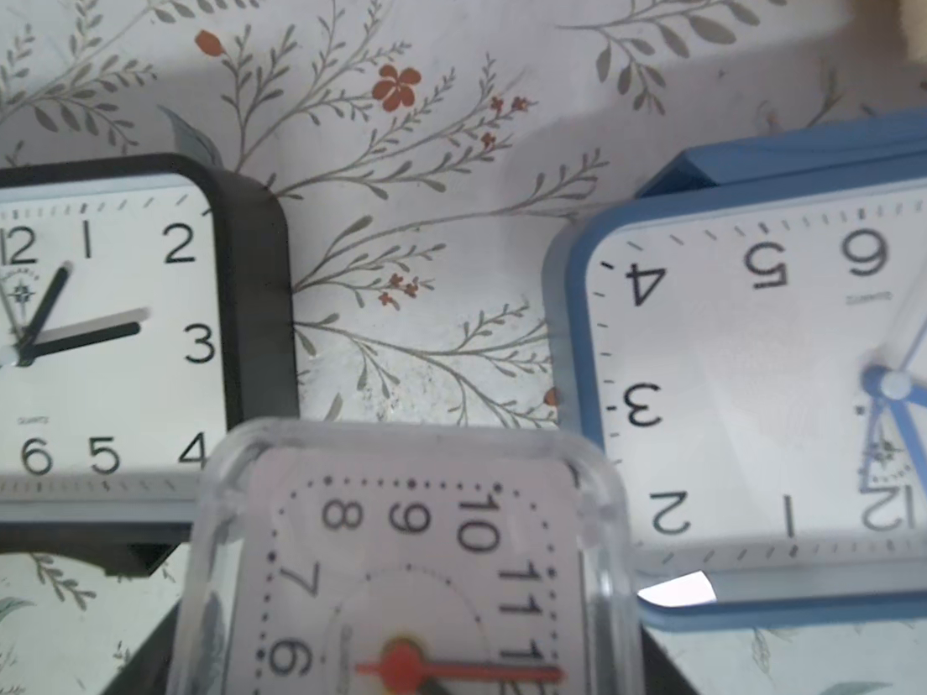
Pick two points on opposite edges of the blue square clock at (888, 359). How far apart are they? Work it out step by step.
Real size ≈ 10.4 cm
Edges: (875, 122), (904, 616)
Size in pixels = √((904 − 875)² + (616 − 122)²) = 495 px
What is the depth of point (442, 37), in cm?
17.5
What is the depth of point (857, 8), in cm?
15.9
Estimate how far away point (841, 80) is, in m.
0.16
